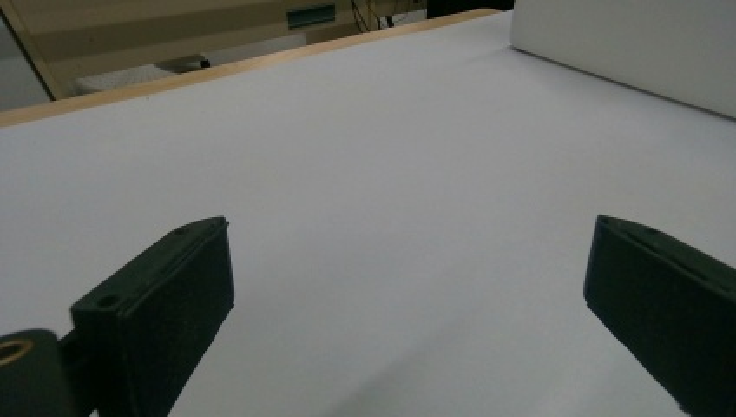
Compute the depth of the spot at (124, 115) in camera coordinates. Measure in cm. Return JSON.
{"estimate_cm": 32.6}

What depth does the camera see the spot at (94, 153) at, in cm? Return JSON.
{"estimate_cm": 27.9}

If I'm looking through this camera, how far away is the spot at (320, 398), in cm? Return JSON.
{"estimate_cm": 14.3}

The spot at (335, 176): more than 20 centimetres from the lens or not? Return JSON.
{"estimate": true}

